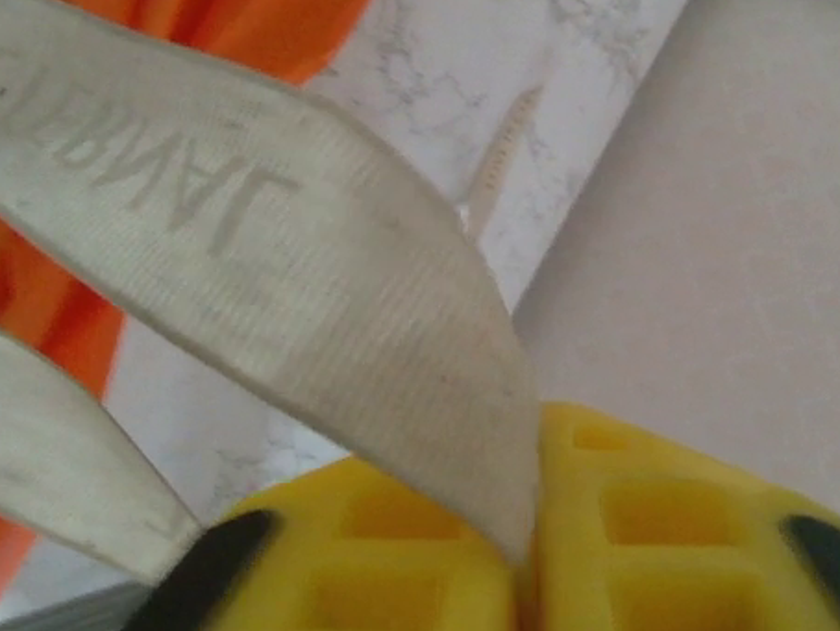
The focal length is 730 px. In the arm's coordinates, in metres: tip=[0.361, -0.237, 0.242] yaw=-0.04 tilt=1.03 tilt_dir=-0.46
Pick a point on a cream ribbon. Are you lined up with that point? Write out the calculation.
Cream ribbon: at (252, 235)
Where the gripper would land, going straight down: left of the image
Offset right in the image ≈ -0.014 m (measured parallel to the ground, though from here the point appears right of the landing spot)
Offset up in the image ≈ 0.044 m
Image right, in the arm's axes = (cos(yaw), sin(yaw)) = (cos(-0.04), sin(-0.04)) = (0.999, -0.040)
Image up, in the arm's axes = (-sin(yaw), cos(yaw)) = (0.040, 0.999)
Move = offset right × image right + offset up × image up = -0.014 × (0.999, -0.040) + 0.044 × (0.040, 0.999) = (-0.012, 0.045) m
Target = tip + move = (0.361, -0.237) + (-0.012, 0.045) = (0.349, -0.192) m
Distance to move = √((-0.012)² + 0.045²) = 0.047 m
Lined up (within 0.02 m)? 0.047 ≥ 0.02, so no
